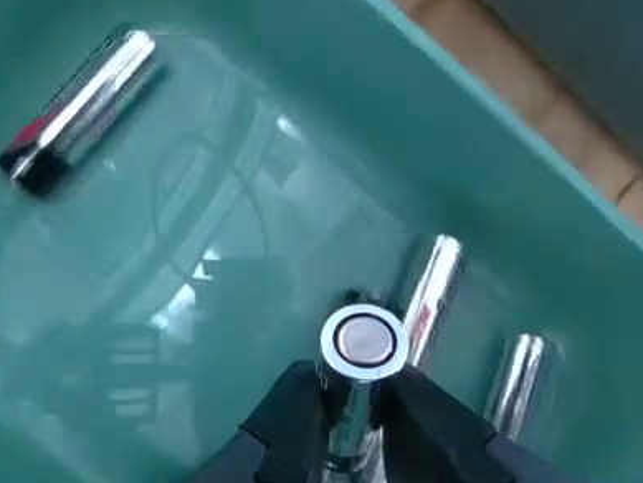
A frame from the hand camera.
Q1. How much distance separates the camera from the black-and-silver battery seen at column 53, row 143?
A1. roughly 13.2 centimeters

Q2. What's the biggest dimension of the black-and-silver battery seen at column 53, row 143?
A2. roughly 4.9 centimeters

